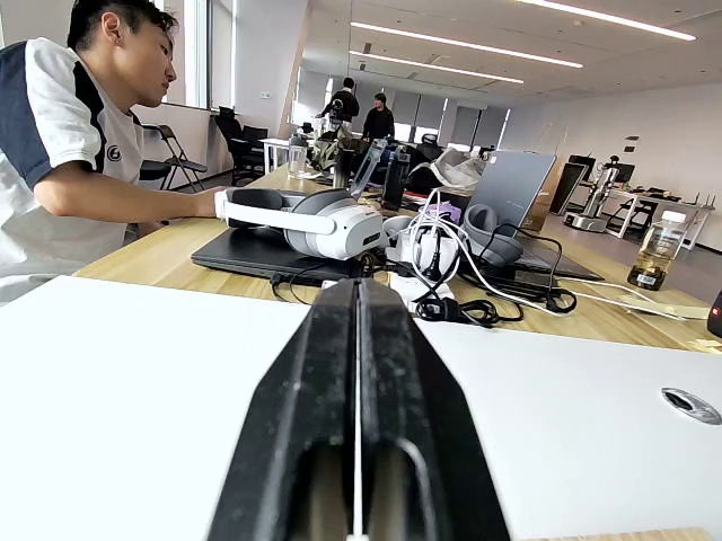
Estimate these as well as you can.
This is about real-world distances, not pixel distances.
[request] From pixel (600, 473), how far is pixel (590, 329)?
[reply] Approximately 32.7 cm
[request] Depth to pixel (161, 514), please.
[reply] Approximately 20.0 cm
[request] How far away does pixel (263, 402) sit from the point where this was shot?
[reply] Approximately 5.9 cm
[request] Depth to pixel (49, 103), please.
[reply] Approximately 59.7 cm
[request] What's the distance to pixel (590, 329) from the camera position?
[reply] Approximately 54.2 cm
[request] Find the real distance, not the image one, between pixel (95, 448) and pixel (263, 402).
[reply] Approximately 25.2 cm
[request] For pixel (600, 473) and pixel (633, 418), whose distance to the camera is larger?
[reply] Pixel (633, 418)
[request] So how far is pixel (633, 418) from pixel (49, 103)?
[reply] Approximately 97.7 cm
